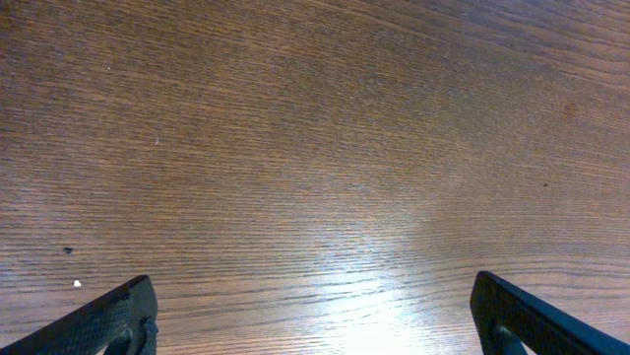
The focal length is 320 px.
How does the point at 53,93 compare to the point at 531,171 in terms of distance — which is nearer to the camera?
the point at 53,93

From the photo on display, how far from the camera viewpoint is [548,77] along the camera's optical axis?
0.200 m

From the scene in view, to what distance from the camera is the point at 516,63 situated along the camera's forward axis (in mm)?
190

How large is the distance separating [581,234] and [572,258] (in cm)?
2.1

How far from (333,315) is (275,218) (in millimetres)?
73

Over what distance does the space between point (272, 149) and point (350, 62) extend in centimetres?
5.8

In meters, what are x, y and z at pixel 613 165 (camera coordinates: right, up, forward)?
(0.223, 0.010, 0.237)

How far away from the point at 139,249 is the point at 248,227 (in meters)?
0.051

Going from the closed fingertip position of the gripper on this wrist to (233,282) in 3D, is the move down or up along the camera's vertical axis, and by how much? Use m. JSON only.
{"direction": "down", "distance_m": 0.021}

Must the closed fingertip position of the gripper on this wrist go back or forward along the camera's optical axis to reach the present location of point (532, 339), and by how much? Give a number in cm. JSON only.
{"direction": "back", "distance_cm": 2.6}

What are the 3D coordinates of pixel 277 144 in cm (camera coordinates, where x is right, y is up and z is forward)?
(-1.9, 1.6, 15.7)

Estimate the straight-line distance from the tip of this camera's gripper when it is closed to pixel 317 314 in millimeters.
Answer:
103

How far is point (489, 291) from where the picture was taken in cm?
8.7

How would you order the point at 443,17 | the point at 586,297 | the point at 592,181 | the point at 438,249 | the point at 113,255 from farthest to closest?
the point at 586,297
the point at 592,181
the point at 438,249
the point at 443,17
the point at 113,255

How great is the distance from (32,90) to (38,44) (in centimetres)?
1.7

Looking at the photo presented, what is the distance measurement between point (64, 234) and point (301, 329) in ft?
0.425

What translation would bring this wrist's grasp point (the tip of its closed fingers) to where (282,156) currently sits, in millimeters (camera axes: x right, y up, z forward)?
(-16, 45, 64)

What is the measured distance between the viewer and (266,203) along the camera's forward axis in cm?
16.3

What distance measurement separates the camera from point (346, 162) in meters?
0.171

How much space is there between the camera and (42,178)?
0.131m

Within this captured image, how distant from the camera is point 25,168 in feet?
0.421

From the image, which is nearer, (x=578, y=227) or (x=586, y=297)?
(x=578, y=227)

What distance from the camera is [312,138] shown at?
16.2 cm

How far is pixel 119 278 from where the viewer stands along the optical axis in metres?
0.149

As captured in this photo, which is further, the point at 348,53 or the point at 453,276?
the point at 453,276

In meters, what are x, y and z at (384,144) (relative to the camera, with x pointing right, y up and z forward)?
(0.037, 0.018, 0.175)

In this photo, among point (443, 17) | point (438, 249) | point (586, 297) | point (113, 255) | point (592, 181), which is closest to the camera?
point (113, 255)
